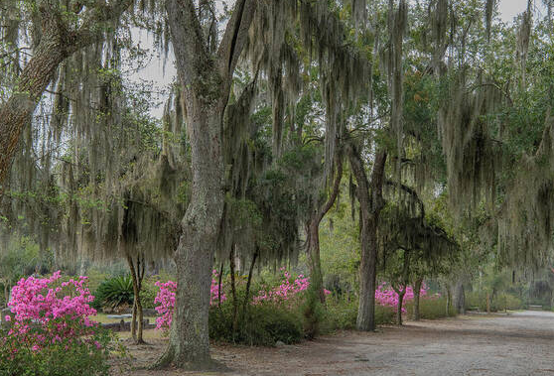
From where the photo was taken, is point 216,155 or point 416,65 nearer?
point 216,155

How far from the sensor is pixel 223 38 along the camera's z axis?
8.30 metres

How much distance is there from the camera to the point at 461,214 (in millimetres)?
12077

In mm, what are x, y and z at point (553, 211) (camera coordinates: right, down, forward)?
(6117, 527, 11346)

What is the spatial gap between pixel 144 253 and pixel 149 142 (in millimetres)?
2082

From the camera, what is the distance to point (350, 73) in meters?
10.2

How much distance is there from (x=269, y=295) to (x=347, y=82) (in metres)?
4.95

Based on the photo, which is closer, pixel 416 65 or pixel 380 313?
pixel 416 65

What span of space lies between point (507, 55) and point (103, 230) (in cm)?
1011

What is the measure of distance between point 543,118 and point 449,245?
7.23 meters

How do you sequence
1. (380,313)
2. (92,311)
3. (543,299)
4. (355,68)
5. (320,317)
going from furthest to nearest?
(543,299), (380,313), (320,317), (355,68), (92,311)

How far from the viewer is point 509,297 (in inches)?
1700

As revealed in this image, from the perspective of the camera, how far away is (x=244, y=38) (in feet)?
27.7

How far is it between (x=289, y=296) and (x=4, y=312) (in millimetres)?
6299

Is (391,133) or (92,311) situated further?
(391,133)

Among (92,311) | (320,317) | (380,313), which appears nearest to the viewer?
(92,311)

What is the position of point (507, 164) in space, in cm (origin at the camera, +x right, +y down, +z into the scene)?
(479, -49, 1064)

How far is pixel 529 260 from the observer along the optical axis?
1522cm

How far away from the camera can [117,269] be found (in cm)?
3861

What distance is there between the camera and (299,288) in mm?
13007

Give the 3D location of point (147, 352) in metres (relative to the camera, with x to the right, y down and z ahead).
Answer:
(-2.24, 2.85, 8.84)

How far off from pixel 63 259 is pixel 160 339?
2.63 m

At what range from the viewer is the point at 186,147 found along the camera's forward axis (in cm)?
1005
